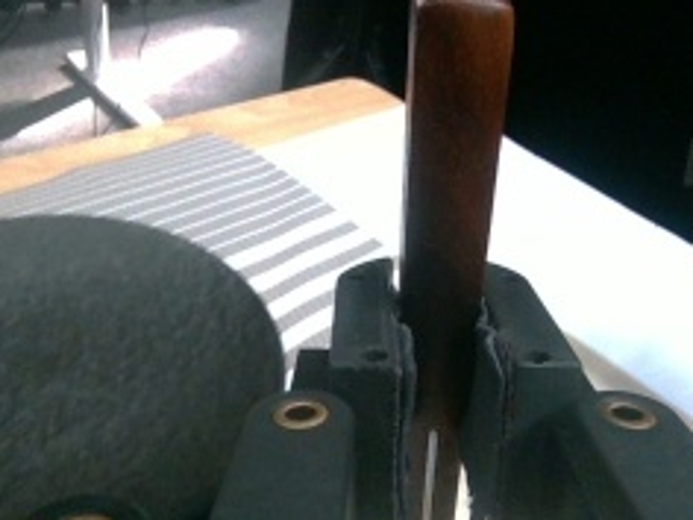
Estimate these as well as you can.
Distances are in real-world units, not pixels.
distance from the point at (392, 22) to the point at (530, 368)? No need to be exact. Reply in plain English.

The point at (530, 368) lies at a distance from the point at (392, 22) of about 154 centimeters.

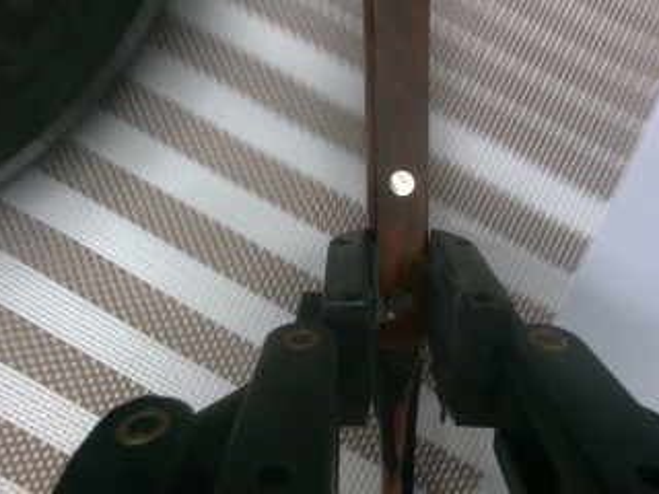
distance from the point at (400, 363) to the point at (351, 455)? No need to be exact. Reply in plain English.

The point at (351, 455) lies at a distance from the point at (400, 363) of about 3 centimeters.

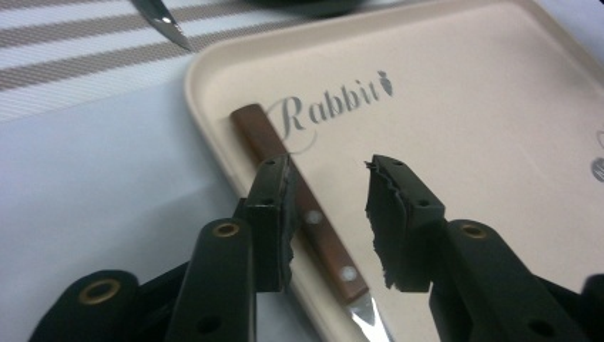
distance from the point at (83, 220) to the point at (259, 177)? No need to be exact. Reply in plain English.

The point at (259, 177) lies at a distance from the point at (83, 220) of about 8 centimeters.

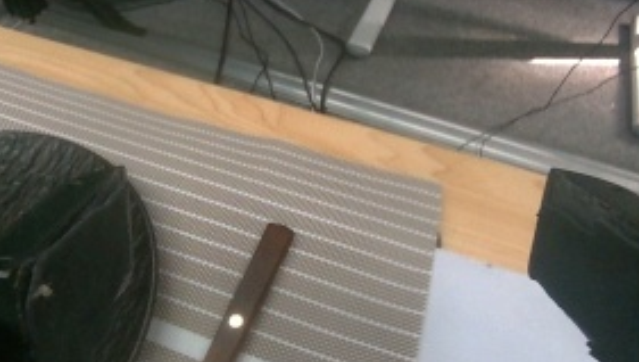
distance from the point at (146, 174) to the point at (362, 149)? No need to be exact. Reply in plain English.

The point at (362, 149) lies at a distance from the point at (146, 174) of about 15 centimeters.

